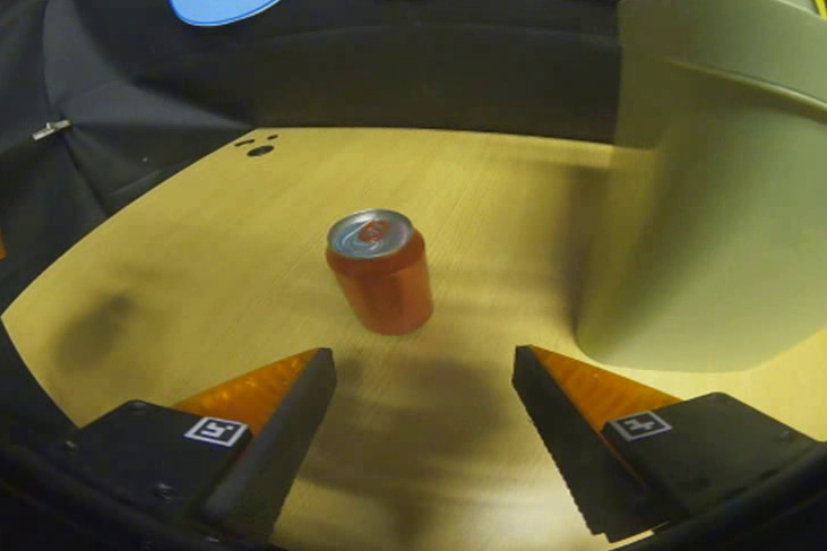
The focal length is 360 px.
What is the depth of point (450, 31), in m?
0.47
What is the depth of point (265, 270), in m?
0.37
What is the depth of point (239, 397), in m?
0.10
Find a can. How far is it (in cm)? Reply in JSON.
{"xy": [380, 269], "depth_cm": 21.8}
